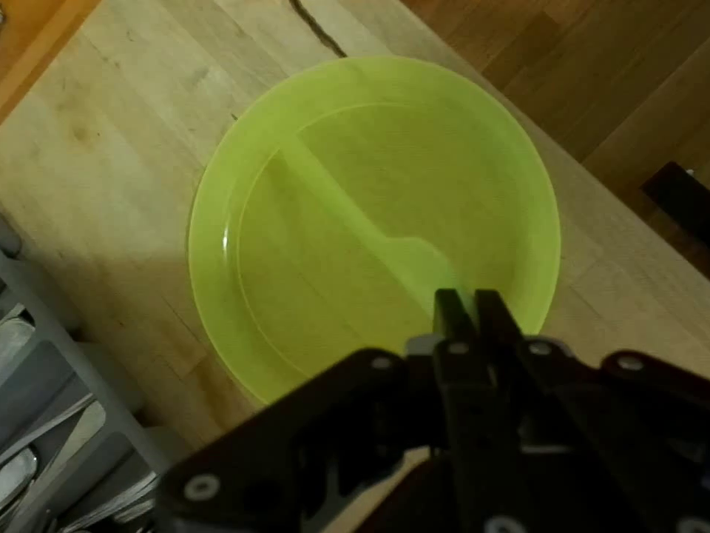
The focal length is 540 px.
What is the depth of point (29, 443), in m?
0.320
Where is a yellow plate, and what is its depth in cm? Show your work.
Position in the image: (377, 191)
Edge pixels: (189, 261), (543, 168)
Size in the image = √((543 − 189)² + (261 − 168)²) = 366 px
Actual size ≈ 18.2 cm
Distance = focal length × actual size / size in the image = 540 × 18.2 / 366 = 26.9 cm
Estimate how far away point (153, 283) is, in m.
0.313
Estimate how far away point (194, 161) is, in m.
0.309
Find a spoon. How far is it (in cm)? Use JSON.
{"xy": [413, 260], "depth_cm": 27.4}
